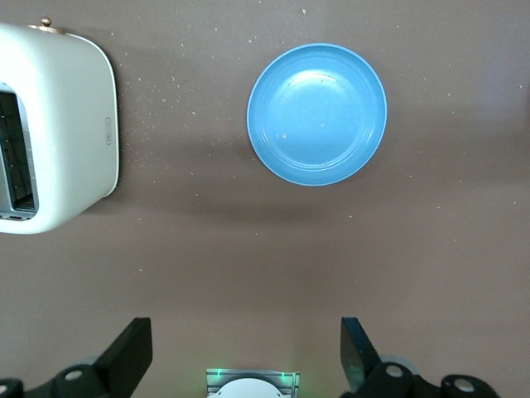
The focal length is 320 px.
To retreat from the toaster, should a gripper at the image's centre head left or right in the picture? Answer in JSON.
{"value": "right"}
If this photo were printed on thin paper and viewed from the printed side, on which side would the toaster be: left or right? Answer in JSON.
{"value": "left"}
